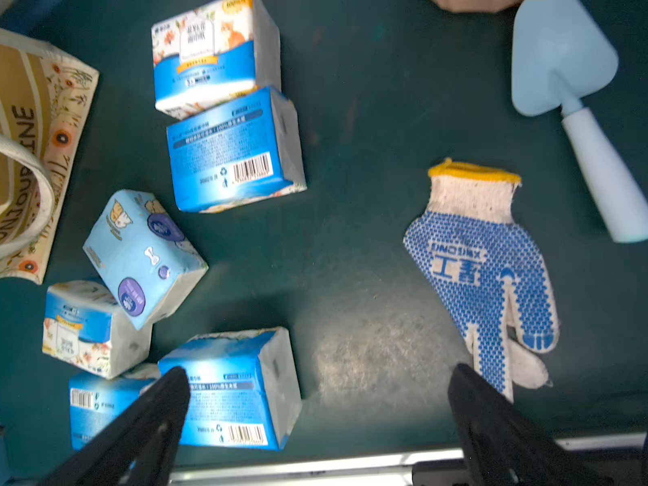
Depth estimate for the pale blue pack at [142, 256], please.
[A] 32.1 cm [B] 59.7 cm
-> [A]
How far from the camera would you say point [414, 46] is?
[A] 27.5 cm [B] 15.9 cm [C] 9.2 cm
-> [A]
the depth at point [493, 414]?
[A] 3.5 cm [B] 7.1 cm [C] 14.7 cm
-> [B]
Depth of point [450, 296] from the viewer?
[A] 14.9 cm [B] 26.3 cm [C] 4.8 cm [D] 8.4 cm
-> [B]
Is point [199, 364] nearer to the camera than point [64, 206], or the other way round?
[A] point [199, 364] [B] point [64, 206]
-> [A]
Work out how far the pale blue pack at [142, 256] is from point [393, 299].
[A] 29.7 cm [B] 20.2 cm
-> [A]
Estimate the camera's range to point [65, 444].
[A] 47.3 cm [B] 24.9 cm
-> [A]
Checking: how far is point [393, 299] from my camera right now?
[A] 17.8 cm [B] 10.7 cm [C] 49.2 cm [D] 29.6 cm
-> [D]
